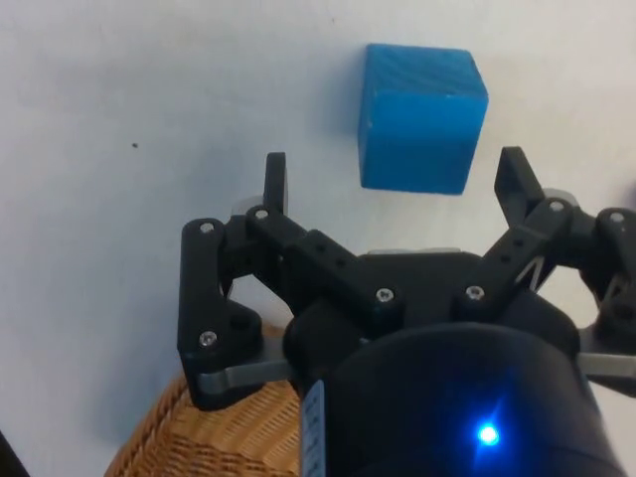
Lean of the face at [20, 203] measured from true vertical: 90°
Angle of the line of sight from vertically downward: 39°
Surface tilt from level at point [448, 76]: 89°
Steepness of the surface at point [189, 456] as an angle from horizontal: 64°
